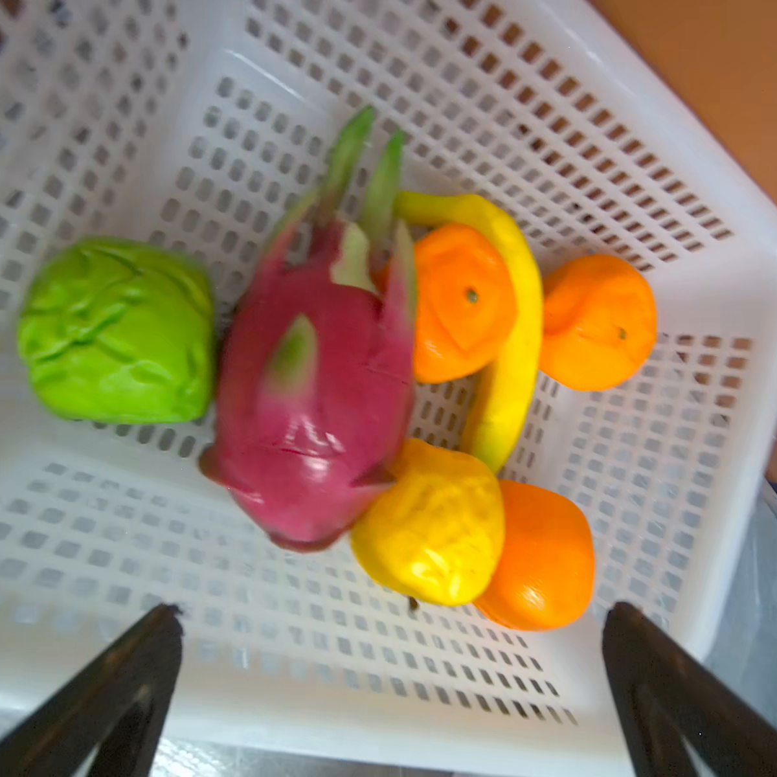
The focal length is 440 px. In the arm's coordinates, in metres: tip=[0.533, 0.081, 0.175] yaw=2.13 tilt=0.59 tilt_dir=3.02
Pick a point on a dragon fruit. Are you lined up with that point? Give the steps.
Dragon fruit: pixel (313, 403)
Going straight down, the gripper lands at: (313, 525)
Offset right in the picture: about -0.003 m
Offset up in the picture: about 0.043 m
Picture right, in the arm's axes = (cos(yaw), sin(yaw)) = (cos(2.13), sin(2.13)) = (-0.531, 0.848)
Picture up, in the arm's axes = (-sin(yaw), cos(yaw)) = (-0.848, -0.531)
Move = offset right * picture right + offset up * picture up = -0.003 * (-0.531, 0.848) + 0.043 * (-0.848, -0.531) = (-0.035, -0.025) m
New position = tip + move = (0.533, 0.081) + (-0.035, -0.025) = (0.498, 0.056) m
Length of the move = sqrt((-0.035)^2 + (-0.025)^2) = 0.043 m
Lined up (within 0.02 m)? 0.043 >= 0.02, so no
